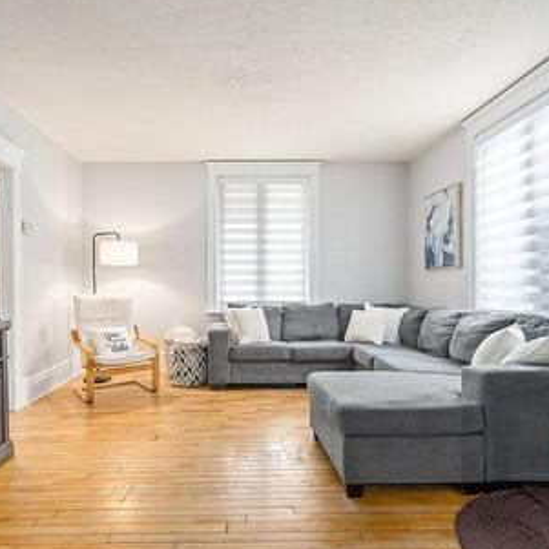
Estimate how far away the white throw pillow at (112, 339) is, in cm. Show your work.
Endpoints: (91, 339), (133, 339)
Actual size ≈ 39.6 cm
Size in pixels = 133 − 91 = 42 px
Focal length ≈ 440 px
Distance = focal length × actual size ÷ size in pixels = 440 × 39.6 ÷ 42 = 414.9 cm
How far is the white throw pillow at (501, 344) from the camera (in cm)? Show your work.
Endpoints: (471, 365), (519, 326)
Actual size ≈ 36.7 cm
Size in pixels = √((519 − 471)² + (365 − 326)²) = 62 px
Distance = focal length × actual size ÷ size in pixels = 440 × 36.7 ÷ 62 = 260.5 cm
